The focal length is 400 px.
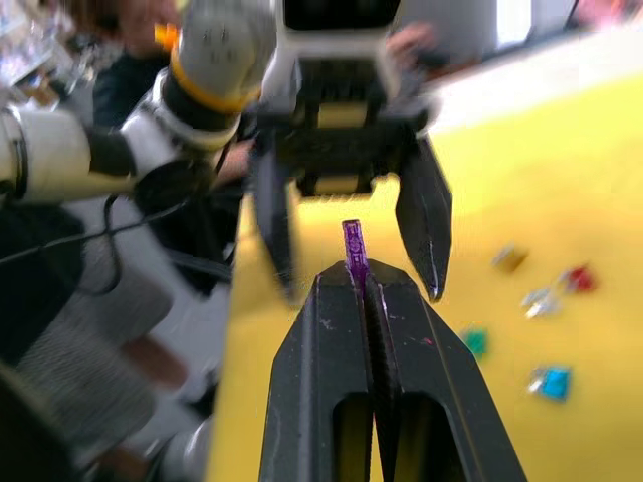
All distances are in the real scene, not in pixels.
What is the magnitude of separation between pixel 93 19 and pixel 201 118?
2.586 ft

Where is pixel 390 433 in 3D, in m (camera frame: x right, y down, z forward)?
(0.011, 0.031, 0.062)

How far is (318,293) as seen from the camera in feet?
0.246

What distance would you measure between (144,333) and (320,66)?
0.892 meters

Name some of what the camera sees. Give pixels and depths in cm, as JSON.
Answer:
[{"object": "red fuse", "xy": [578, 278], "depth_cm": 27.3}, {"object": "purple fuse", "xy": [352, 244], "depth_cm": 9.7}, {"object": "orange fuse", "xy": [509, 257], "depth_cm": 30.5}]

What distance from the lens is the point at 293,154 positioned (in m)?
0.167

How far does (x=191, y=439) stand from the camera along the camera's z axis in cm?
44.0

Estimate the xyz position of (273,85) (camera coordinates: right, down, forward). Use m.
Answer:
(-0.020, -0.062, 0.161)

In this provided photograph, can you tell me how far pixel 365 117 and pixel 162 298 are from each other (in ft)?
2.835

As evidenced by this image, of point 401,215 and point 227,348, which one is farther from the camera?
point 227,348

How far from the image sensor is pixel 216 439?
0.916 ft

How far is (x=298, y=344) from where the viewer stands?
0.215 feet

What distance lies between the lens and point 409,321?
0.225ft

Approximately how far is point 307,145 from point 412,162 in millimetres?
44

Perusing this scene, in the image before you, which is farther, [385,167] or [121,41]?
[121,41]

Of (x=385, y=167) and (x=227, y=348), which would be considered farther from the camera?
(x=227, y=348)

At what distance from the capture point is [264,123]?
6.14 inches

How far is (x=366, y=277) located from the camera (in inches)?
3.37
